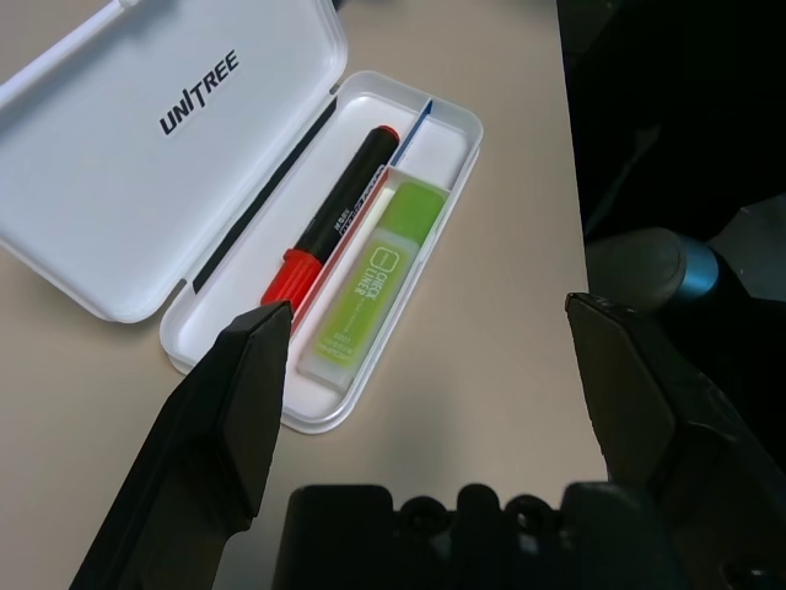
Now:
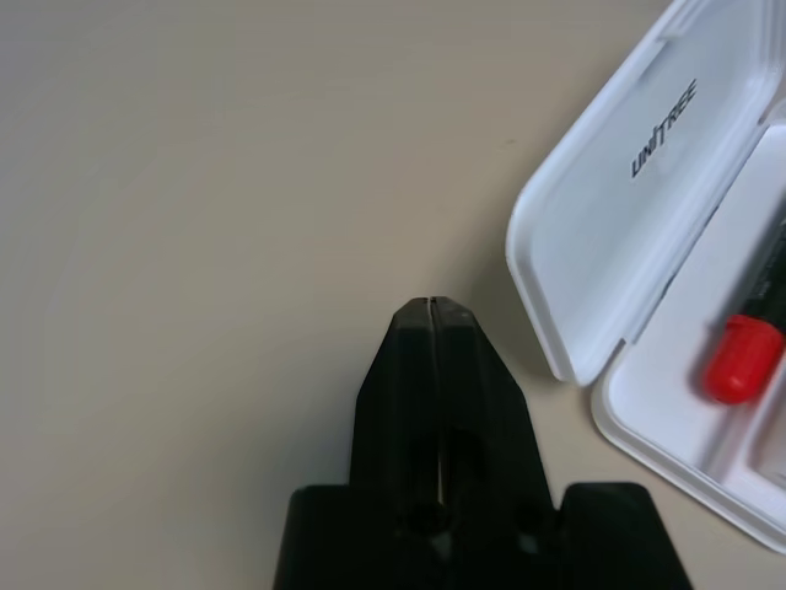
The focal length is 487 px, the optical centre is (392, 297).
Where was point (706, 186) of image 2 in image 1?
[283, 146]
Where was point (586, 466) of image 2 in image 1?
[151, 394]
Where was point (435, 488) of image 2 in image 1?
on the gripper
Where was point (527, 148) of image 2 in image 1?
hidden
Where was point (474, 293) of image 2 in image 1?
hidden
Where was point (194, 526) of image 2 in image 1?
out of view
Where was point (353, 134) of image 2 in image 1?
out of view
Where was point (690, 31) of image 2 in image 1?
[195, 6]
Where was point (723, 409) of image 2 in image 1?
hidden
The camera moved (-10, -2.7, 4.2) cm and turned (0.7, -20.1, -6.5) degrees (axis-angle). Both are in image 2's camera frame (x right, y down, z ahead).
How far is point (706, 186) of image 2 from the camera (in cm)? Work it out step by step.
In image 1: (283, 146)
Lens distortion: small
Without the rotation = (283, 146) rotated by (-0.7, 20.1, 6.5) degrees = (473, 152)
Disparity in x = 473 - 706 = -233 px
Pixels from centre = 473 - 392 = 81 px
Depth = (focal length × move right - pixels from centre × move ahead) / disparity = (487 × (-10) - 81 × 4.2) / (-233) = (-4870 - 340.2) / (-233) = -5210.2 / (-233) = 22.4 cm
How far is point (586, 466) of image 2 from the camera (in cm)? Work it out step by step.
In image 1: (151, 394)
Lens distortion: small
Without the rotation = (151, 394) rotated by (-0.7, 20.1, 6.5) degrees = (330, 374)
Disparity in x = 330 - 586 = -256 px
Pixels from centre = 330 - 392 = -62 px
Depth = (focal length × move right - pixels from centre × move ahead) / disparity = (487 × (-10) - (-62) × 4.2) / (-256) = (-4870 - (-260.4)) / (-256) = -4609.6 / (-256) = 18.0 cm
